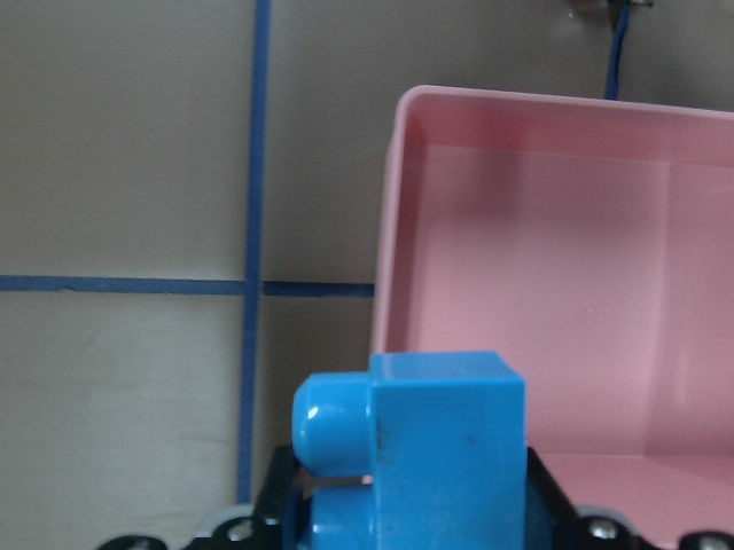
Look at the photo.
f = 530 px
Along the viewing direction, how far away is point (x=161, y=160)?
[1] 0.097 m
[2] 0.185 m
[3] 0.355 m
Answer: [3]
Would you say point (x=258, y=166) or point (x=523, y=454) is farther from the camera?
[1] point (x=523, y=454)
[2] point (x=258, y=166)
Answer: [2]
Along the viewing direction, how far away is point (x=398, y=264)?
[1] 0.699 m
[2] 0.370 m
Answer: [2]
What's the spatial distance between point (x=161, y=160) and point (x=243, y=134)?
[1] 0.112 m
[2] 0.058 m
Answer: [2]
Is it more than 0.2 m from the camera to point (x=243, y=134)?
[1] Yes
[2] No
Answer: [1]
Can you tell how far point (x=229, y=464) is from the camera?
[1] 0.375 m
[2] 0.224 m
Answer: [1]
